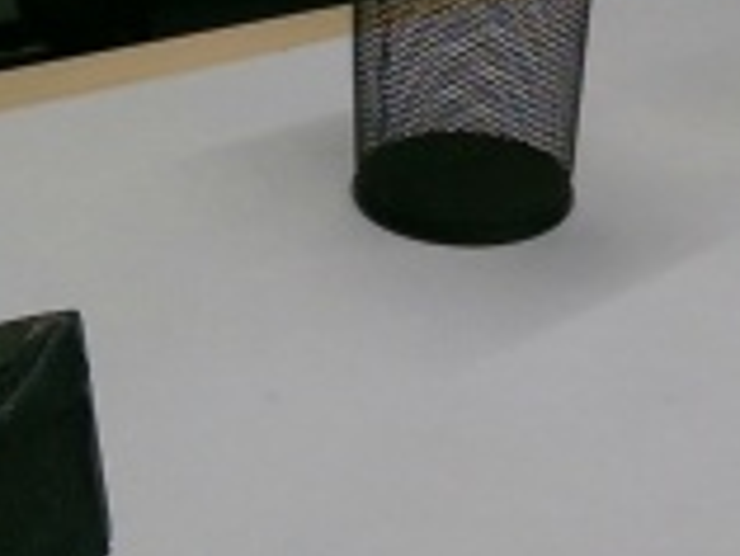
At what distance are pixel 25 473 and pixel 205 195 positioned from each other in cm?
31.7

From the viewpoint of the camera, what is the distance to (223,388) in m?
0.29

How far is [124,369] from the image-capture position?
30.3 cm

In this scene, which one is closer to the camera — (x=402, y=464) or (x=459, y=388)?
(x=402, y=464)

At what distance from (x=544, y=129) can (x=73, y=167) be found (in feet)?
0.60

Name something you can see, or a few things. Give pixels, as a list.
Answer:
- mesh cup (468,63)

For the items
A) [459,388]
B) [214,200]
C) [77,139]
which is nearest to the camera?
[459,388]

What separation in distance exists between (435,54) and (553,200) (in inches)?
2.83

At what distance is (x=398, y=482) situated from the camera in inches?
10.19

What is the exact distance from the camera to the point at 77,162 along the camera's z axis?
41.8 centimetres

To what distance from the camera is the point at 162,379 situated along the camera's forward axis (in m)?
0.30

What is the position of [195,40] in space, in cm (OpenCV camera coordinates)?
(-9.3, -13.1, 59.8)

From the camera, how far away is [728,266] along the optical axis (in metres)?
0.35

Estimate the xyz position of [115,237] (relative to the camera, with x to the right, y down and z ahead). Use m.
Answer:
(-0.085, -0.013, 0.368)

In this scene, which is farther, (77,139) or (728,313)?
(77,139)

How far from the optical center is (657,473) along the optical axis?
25.9 centimetres

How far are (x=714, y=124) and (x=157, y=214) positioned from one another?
0.24m

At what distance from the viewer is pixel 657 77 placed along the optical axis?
501 millimetres
